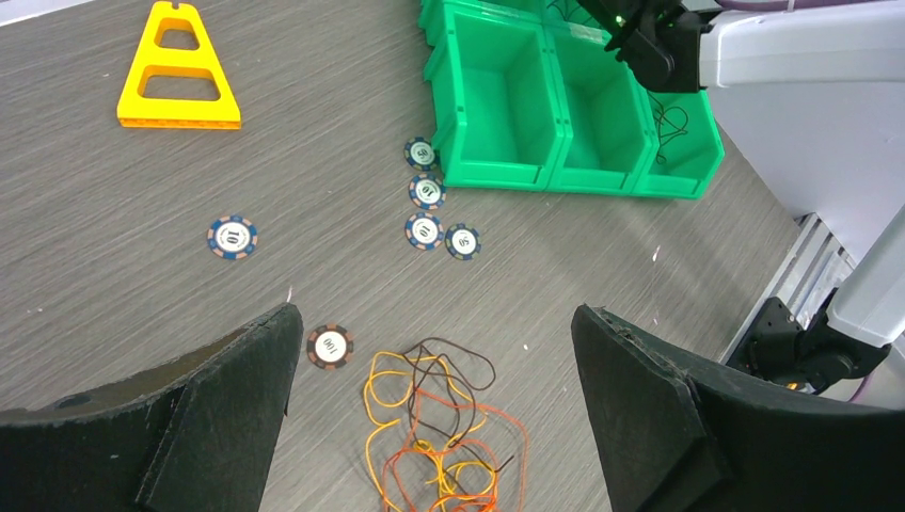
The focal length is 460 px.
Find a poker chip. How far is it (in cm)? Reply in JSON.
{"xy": [231, 234], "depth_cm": 40.6}
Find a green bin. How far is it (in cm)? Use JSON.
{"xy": [488, 74], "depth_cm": 56.7}
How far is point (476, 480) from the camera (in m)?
0.43
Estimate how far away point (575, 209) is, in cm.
56.3
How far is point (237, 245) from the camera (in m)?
0.41
